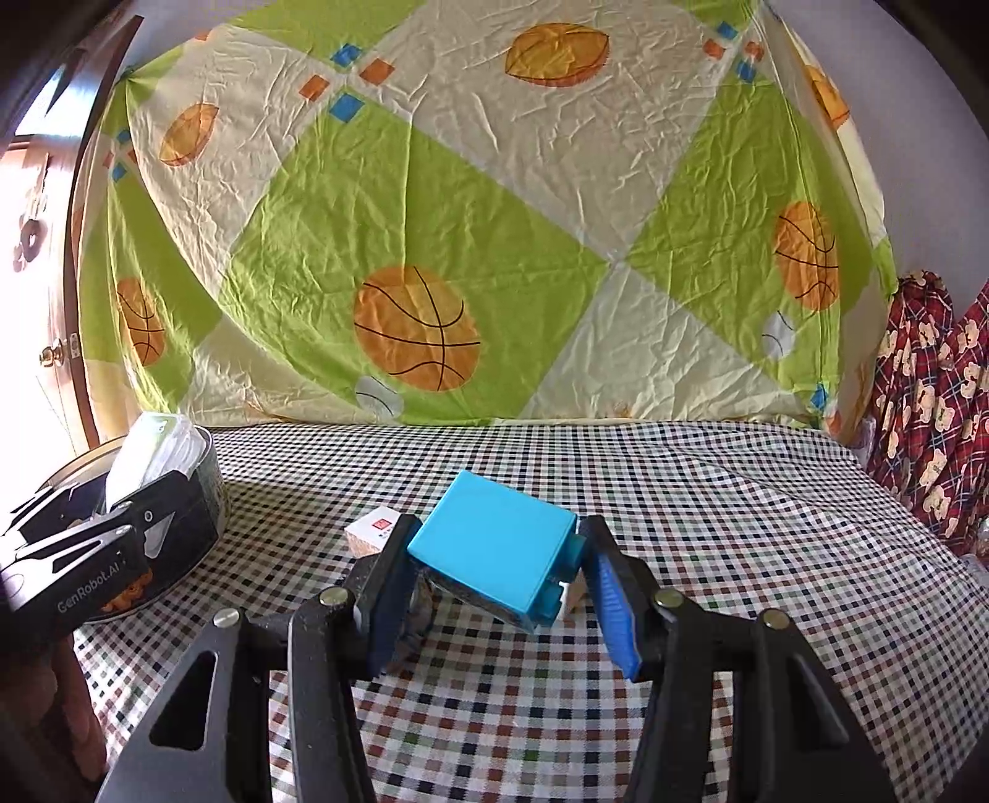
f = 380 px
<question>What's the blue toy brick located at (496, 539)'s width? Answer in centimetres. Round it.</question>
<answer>Somewhere near 4 cm.</answer>
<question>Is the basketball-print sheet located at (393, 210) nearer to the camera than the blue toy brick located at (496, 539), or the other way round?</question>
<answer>That would be the blue toy brick.</answer>
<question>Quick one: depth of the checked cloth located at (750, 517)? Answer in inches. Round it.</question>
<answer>Close to 11 in.</answer>
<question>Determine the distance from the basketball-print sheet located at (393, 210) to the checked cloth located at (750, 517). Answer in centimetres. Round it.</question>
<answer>About 49 cm apart.</answer>
